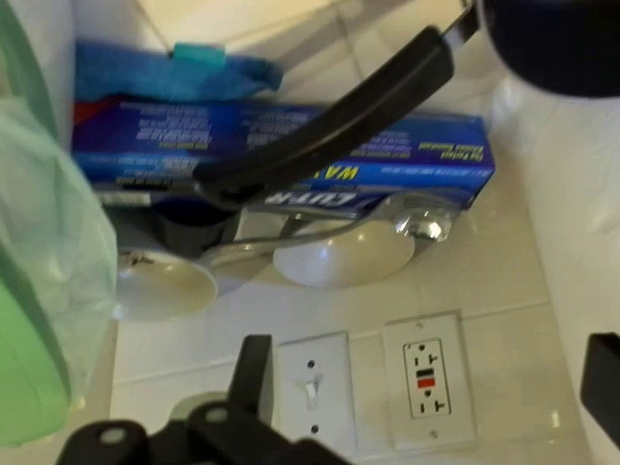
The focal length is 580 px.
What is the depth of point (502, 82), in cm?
42.7
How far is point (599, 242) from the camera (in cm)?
39.1
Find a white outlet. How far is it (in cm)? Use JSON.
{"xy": [422, 340], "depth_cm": 51.6}
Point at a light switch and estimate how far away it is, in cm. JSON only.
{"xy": [313, 360], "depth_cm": 54.1}
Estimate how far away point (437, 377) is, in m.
0.499
